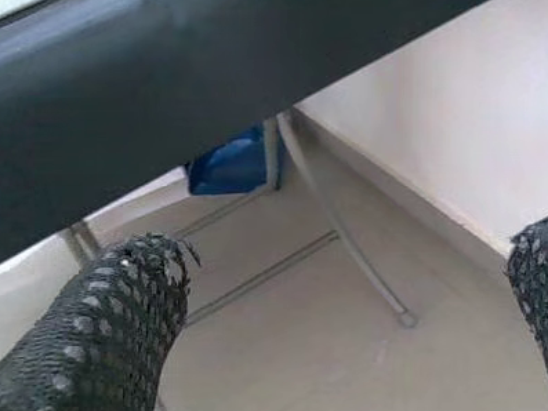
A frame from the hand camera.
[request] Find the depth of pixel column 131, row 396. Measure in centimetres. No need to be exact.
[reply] 8
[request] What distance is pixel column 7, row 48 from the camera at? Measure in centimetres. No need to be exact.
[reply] 33
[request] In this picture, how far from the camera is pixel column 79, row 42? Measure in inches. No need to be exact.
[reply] 13
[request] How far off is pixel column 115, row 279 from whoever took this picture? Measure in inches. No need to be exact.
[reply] 3
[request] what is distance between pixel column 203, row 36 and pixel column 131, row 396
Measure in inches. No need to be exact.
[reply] 12
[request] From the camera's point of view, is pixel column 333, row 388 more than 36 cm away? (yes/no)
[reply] yes
